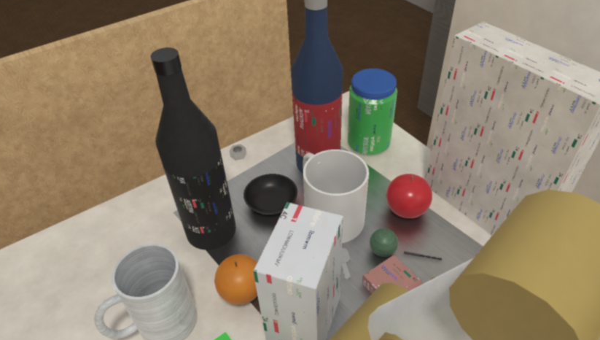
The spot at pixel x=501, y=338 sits 10.6 inches from the camera.
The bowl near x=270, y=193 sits 30.0 inches from the camera.
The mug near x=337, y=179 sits 28.4 inches from the camera.
